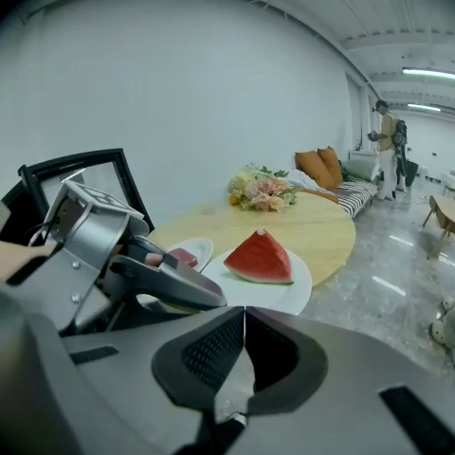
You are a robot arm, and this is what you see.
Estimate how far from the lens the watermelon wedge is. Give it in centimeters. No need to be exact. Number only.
17
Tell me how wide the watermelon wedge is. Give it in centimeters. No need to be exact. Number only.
6
